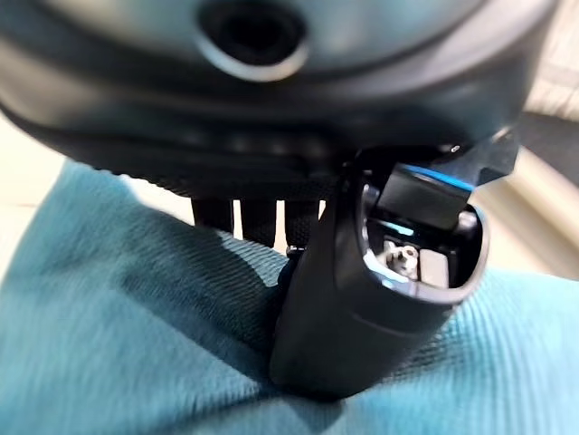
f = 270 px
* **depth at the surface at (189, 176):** 7.0 centimeters.
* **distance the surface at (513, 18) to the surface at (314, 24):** 3.1 centimeters.
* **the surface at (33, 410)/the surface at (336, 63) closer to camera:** The surface at (336, 63).
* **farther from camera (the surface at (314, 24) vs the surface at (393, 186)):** The surface at (393, 186).
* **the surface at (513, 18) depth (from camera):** 4.2 centimeters.
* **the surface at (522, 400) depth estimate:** 9.1 centimeters.
